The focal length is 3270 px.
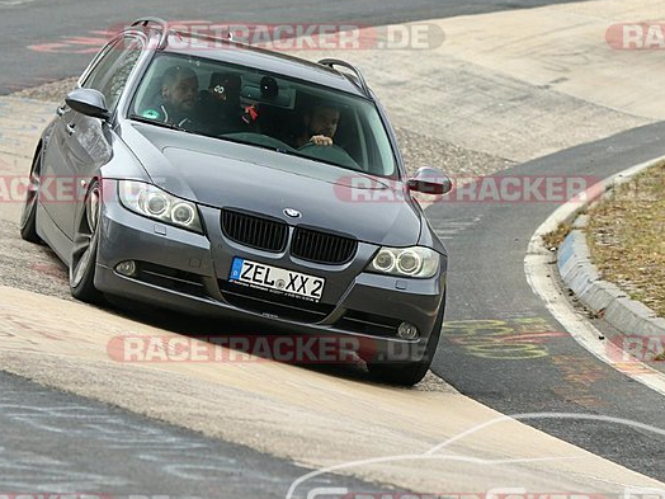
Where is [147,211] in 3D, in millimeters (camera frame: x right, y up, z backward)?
(-990, 204, -17530)

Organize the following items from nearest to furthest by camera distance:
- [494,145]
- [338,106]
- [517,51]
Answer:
1. [338,106]
2. [494,145]
3. [517,51]

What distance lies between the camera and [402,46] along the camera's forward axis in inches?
1650

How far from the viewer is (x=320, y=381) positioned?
56.0 feet

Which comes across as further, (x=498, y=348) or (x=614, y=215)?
(x=614, y=215)

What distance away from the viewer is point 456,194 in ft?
106

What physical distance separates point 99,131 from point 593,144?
17.8 metres

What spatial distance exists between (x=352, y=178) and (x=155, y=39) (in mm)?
2647

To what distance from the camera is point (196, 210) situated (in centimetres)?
1736

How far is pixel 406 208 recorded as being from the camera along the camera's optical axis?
18.9 metres

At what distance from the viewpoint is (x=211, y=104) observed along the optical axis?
20.1 metres

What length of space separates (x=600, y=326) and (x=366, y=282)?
19.1ft

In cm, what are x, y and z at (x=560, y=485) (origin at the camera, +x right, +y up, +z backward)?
(95, -98, -1368)

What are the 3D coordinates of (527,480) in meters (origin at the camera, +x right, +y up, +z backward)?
(0.81, -0.96, -13.57)

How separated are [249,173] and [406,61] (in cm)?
2259

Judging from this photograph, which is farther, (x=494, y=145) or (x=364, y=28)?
(x=364, y=28)

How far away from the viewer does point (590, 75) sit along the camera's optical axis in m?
42.4

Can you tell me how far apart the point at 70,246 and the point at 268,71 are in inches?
77.0

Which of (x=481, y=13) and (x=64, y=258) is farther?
(x=481, y=13)

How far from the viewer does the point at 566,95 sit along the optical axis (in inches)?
1593

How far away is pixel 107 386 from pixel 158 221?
321 centimetres

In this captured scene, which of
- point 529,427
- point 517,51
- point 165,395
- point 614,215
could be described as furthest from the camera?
point 517,51

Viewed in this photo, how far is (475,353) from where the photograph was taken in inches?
827
